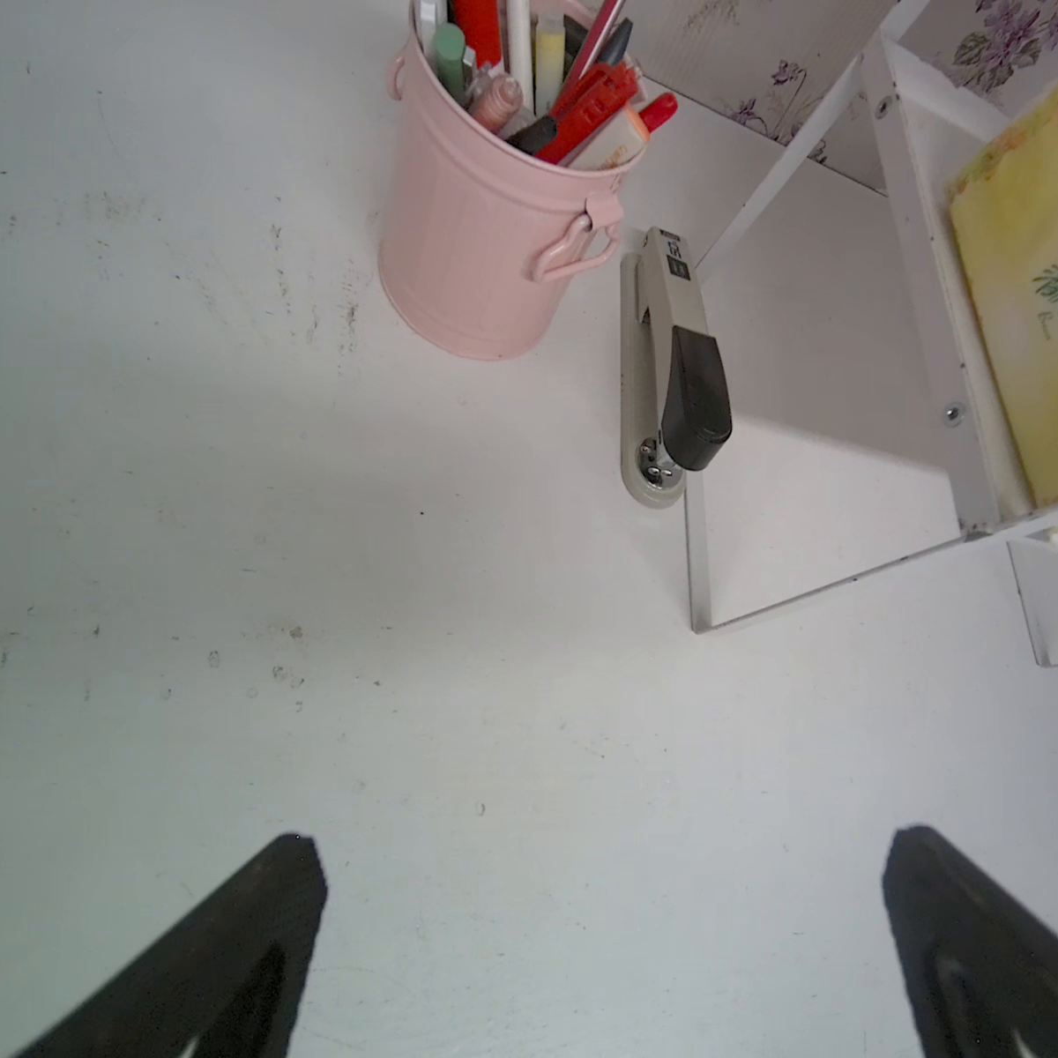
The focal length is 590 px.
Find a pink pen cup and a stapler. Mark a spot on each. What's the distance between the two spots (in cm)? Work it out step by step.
Pink pen cup: at (493, 222), depth ≈ 22.7 cm
Stapler: at (675, 402), depth ≈ 28.2 cm
Difference across the image ≈ 9.3 cm
Depth difference = 28.2 − 22.7 = 5.5 cm
Total distance = √(difference across the image² + depth difference²) = √(9.3² + 5.5²) = 10.8 cm
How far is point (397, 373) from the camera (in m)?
0.282
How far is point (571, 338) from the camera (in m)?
0.332
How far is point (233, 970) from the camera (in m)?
0.074
